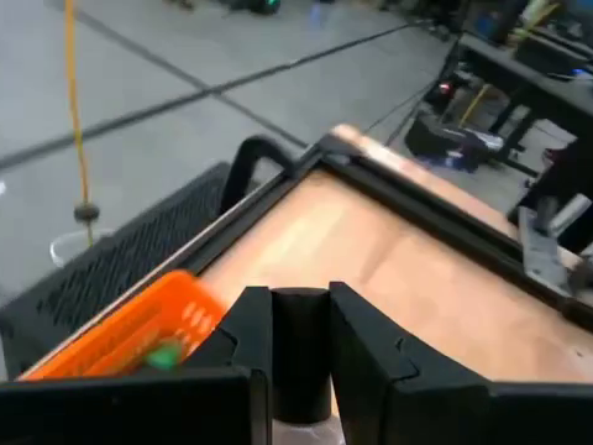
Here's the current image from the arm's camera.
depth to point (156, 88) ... 2.0 m
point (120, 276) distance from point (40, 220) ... 0.8 m
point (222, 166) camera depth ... 0.9 m
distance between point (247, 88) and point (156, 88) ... 0.6 m
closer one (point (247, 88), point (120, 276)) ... Point (120, 276)
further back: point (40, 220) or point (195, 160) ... Point (195, 160)
